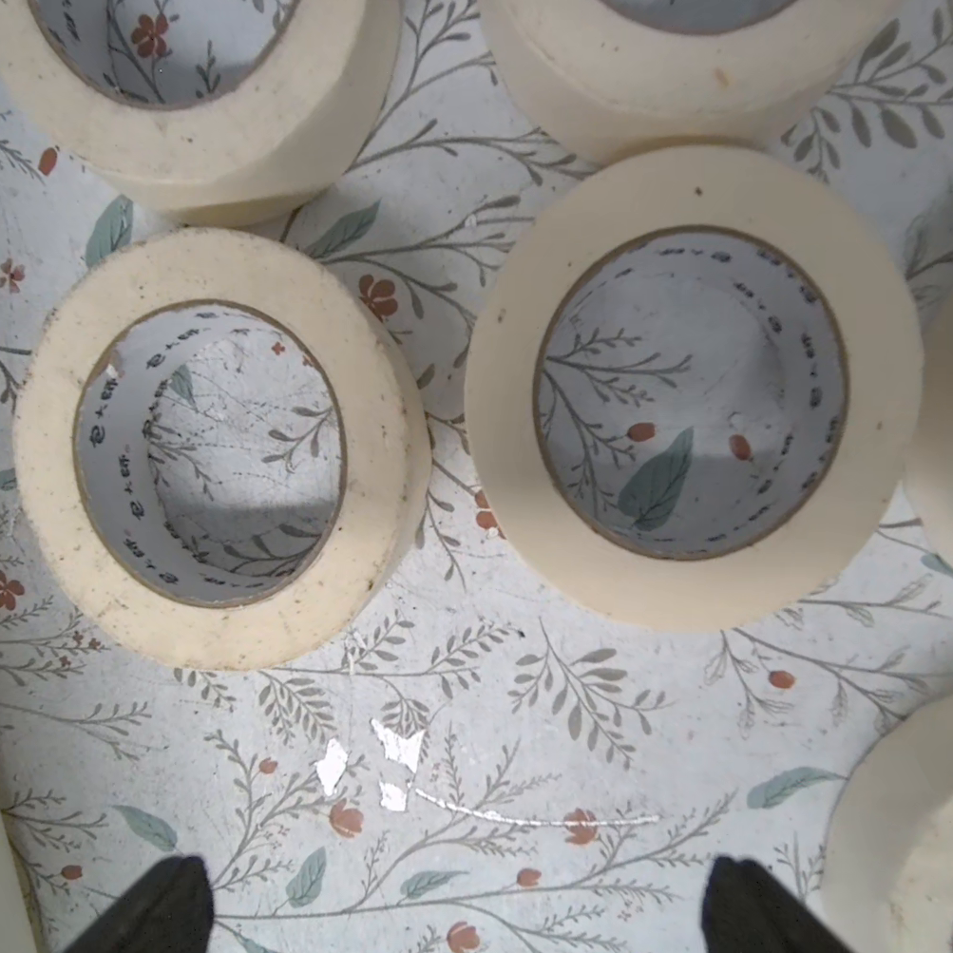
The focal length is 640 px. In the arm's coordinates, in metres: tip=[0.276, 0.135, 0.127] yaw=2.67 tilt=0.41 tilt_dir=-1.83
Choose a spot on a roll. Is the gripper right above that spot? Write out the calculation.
Roll: at (209, 355)
Where the gripper would land: (501, 664)
Offset right in the image: about -0.099 m
Offset up in the image: about 0.097 m
Image right, in the arm's axes = (cos(yaw), sin(yaw)) = (cos(2.67), sin(2.67)) = (-0.891, 0.454)
Image up, in the arm's axes = (-sin(yaw), cos(yaw)) = (-0.454, -0.891)
Move = offset right * image right + offset up * image up = -0.099 * (-0.891, 0.454) + 0.097 * (-0.454, -0.891) = (0.044, -0.131) m
Goal = tip + move = (0.276, 0.135) + (0.044, -0.131) = (0.320, 0.004) m
Distance to move = sqrt(0.044^2 + (-0.131)^2) = 0.138 m
Lined up (within 0.02 m)? 0.138 >= 0.02, so no
